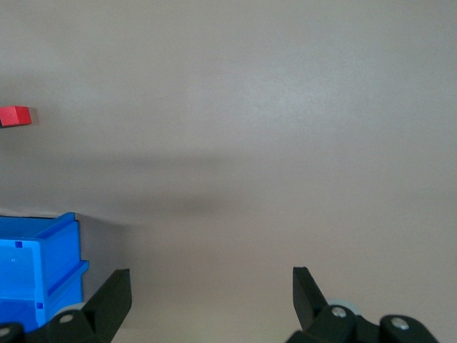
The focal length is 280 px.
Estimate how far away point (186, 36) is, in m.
0.537
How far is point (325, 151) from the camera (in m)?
0.566
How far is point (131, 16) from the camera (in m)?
0.535
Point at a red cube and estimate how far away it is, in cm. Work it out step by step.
Location: (13, 116)
Edge pixels: (15, 106), (15, 125)
Size in the image = 125 - 106 = 19 px
Physical size ≈ 3.8 cm
Depth = focal length * physical size / size in the image = 280 * 3.8 / 19 = 56.0 cm
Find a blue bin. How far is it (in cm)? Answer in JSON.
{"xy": [41, 266], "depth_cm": 48.4}
